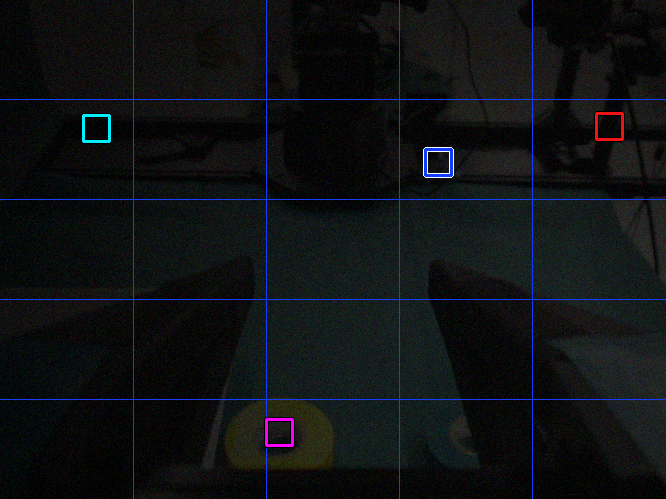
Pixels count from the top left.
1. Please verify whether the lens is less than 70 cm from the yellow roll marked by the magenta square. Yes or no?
yes
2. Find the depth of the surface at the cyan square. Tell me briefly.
Somewhere near 94.0 cm.
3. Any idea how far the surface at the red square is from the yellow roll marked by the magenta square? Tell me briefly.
Roughly 60.6 cm.
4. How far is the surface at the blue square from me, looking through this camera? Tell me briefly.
Roughly 86.4 cm.
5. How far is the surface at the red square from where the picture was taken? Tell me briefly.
The camera is 83.5 cm from the surface at the red square.
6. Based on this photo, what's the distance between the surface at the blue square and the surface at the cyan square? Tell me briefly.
It comes to 48.3 cm.
